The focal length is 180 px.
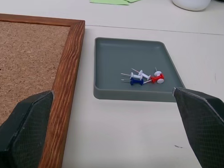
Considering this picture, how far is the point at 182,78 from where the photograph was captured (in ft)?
0.724

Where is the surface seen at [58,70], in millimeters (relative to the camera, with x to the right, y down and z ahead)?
(-52, -13, 171)

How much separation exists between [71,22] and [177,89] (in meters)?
0.190

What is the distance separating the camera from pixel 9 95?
0.145 meters

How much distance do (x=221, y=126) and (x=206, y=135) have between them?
10 millimetres

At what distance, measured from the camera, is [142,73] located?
198 mm

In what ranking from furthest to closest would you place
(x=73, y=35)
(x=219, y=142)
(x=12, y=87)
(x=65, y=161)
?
1. (x=73, y=35)
2. (x=12, y=87)
3. (x=65, y=161)
4. (x=219, y=142)

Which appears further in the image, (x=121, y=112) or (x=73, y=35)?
(x=73, y=35)

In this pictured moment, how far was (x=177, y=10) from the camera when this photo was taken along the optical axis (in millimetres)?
374

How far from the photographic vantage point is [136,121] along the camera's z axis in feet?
0.537

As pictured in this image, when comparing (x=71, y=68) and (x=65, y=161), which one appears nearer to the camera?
(x=65, y=161)

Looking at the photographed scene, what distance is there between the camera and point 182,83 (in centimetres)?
19.8

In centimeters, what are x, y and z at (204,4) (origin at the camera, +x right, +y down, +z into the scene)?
(18.9, -16.4, 37.4)

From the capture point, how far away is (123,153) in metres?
0.139

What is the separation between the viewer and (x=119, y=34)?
0.886 feet

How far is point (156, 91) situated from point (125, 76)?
0.129ft

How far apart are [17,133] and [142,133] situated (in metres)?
0.115

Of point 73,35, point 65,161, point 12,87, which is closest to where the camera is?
point 65,161

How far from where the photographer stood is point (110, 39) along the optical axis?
232 mm

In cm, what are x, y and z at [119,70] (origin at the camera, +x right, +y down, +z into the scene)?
(0.8, -1.6, 20.4)

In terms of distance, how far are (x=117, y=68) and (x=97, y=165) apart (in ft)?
0.360

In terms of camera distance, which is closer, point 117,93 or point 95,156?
point 95,156

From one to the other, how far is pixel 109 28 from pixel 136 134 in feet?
0.596
